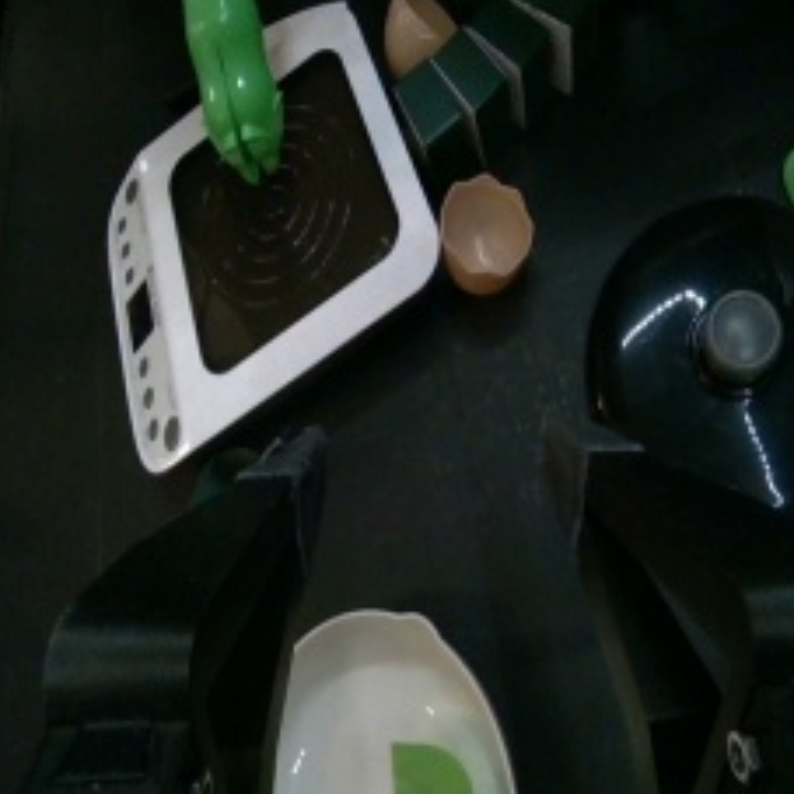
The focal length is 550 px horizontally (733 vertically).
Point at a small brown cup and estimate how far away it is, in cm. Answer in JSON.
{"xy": [487, 232], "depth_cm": 26.2}
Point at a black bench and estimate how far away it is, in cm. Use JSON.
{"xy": [487, 424], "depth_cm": 25.6}
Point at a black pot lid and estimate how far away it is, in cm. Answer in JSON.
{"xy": [739, 348], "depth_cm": 20.6}
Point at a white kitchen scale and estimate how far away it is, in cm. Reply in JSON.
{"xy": [267, 222], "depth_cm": 28.7}
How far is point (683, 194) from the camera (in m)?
0.26
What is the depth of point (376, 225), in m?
0.27
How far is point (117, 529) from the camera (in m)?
0.30
